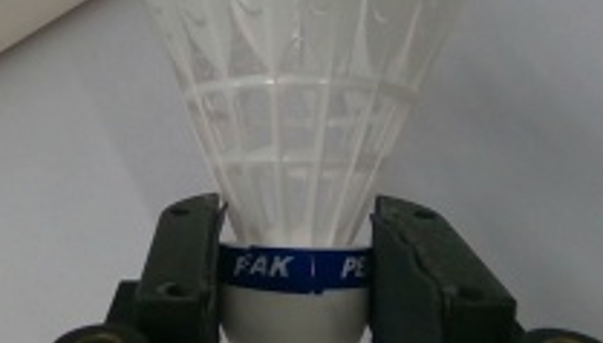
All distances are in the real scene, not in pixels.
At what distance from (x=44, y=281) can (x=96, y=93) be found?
0.060m

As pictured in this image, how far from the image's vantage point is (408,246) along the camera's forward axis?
0.285 ft

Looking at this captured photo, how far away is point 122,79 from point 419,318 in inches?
5.57

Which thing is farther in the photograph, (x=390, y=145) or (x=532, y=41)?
(x=532, y=41)

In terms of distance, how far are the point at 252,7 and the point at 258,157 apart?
0.80 inches

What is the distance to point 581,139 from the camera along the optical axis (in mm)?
169

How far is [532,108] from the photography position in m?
0.173

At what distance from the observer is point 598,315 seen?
15.3 centimetres

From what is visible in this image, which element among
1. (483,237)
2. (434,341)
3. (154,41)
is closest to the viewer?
(434,341)

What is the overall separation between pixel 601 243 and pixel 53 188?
149 mm

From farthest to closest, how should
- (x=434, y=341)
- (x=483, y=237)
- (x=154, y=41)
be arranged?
(x=154, y=41)
(x=483, y=237)
(x=434, y=341)

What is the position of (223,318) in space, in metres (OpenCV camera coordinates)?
(-0.012, 0.022, 0.094)

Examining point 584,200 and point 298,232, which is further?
point 584,200

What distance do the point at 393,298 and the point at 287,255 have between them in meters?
0.016

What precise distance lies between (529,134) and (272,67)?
0.106m

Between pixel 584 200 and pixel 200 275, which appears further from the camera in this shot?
pixel 584 200

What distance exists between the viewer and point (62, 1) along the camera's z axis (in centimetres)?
18.6

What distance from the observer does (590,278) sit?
0.156 metres

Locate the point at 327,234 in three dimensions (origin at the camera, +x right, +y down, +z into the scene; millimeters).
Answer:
(3, 9, 91)

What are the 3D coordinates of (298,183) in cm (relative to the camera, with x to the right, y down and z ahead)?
(-0.1, 0.2, 8.9)

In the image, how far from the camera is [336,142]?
0.089 meters

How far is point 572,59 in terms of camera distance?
0.177 meters

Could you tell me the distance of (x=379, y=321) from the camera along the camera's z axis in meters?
0.094
